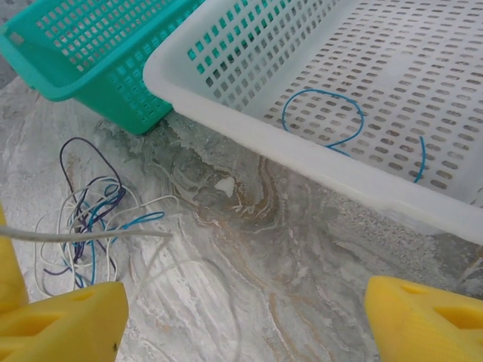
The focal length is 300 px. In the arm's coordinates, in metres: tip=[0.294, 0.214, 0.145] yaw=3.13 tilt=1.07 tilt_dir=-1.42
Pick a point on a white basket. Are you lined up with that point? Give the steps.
White basket: at (229, 69)
Where the gripper would land if lowered vertically: (300, 340)
Gap right in the picture: about -0.029 m
Gap up in the picture: about 0.212 m
Picture right, in the arm's axes = (cos(yaw), sin(yaw)) = (cos(3.13), sin(3.13)) = (-1.000, 0.012)
Picture up, in the arm's axes = (-sin(yaw), cos(yaw)) = (-0.012, -1.000)
Move = gap right * picture right + gap up * picture up = -0.029 * (-1.000, 0.012) + 0.212 * (-0.012, -1.000) = (0.026, -0.212) m
New position = tip + move = (0.294, 0.214) + (0.026, -0.212) = (0.320, 0.002) m
Distance to move = sqrt(0.026^2 + (-0.212)^2) = 0.214 m
Lined up (within 0.02 m)? 0.214 >= 0.02, so no
